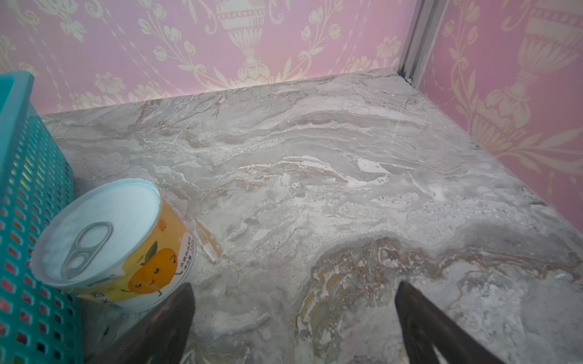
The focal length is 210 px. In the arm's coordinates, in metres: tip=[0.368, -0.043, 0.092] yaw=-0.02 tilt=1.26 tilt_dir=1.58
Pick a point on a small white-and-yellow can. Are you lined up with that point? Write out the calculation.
Small white-and-yellow can: at (116, 243)
Where the gripper would land, going straight down: (302, 334)
Offset right in the picture ≈ -0.132 m
Offset up in the picture ≈ 0.044 m
Picture right, in the arm's axes = (cos(yaw), sin(yaw)) = (cos(-0.02), sin(-0.02)) = (1.000, -0.020)
Picture up, in the arm's axes = (-sin(yaw), cos(yaw)) = (0.020, 1.000)
Move = offset right · picture right + offset up · picture up = -0.132 · (1.000, -0.020) + 0.044 · (0.020, 1.000) = (-0.131, 0.047) m
Target = tip + move = (0.368, -0.043) + (-0.131, 0.047) = (0.237, 0.004) m
Length of the move = √((-0.131)² + 0.047²) = 0.139 m
Lined up (within 0.02 m)? 0.139 ≥ 0.02, so no
